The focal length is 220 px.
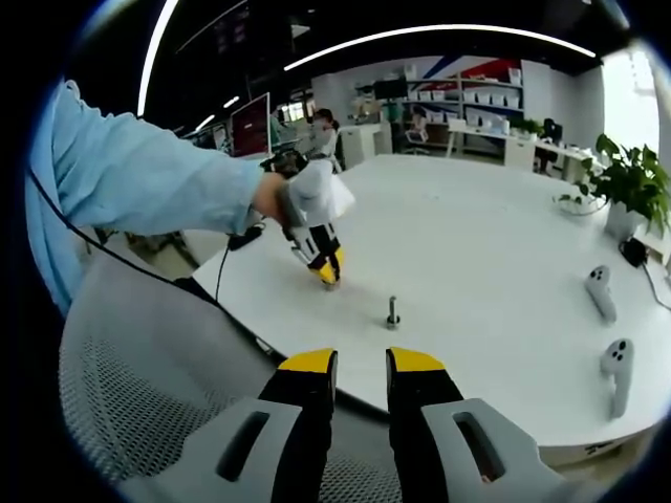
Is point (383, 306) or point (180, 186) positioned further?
point (383, 306)

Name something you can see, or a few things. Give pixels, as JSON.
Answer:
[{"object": "potted plant", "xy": [628, 189]}]

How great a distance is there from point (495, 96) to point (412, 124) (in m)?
2.239

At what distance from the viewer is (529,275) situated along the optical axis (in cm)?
32.9

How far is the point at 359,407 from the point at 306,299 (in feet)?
0.697

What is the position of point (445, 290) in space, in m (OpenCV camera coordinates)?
(0.156, 0.063, 0.348)

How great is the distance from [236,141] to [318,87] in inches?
225.19

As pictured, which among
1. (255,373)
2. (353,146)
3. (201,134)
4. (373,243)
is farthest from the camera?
(201,134)

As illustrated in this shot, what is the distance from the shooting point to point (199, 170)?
0.693ft

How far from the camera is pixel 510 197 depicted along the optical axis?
23.74 inches

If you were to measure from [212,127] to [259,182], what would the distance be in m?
6.163

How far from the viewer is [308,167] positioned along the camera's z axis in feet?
0.761

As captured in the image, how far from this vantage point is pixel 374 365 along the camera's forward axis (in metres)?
0.264

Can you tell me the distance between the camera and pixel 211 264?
0.534 metres

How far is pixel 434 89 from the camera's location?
4180mm

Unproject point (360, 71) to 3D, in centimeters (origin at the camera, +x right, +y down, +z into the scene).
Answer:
(22.1, -495.9, 459.9)

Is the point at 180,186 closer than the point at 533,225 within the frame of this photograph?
Yes

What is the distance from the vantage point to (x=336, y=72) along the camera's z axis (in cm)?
481.0
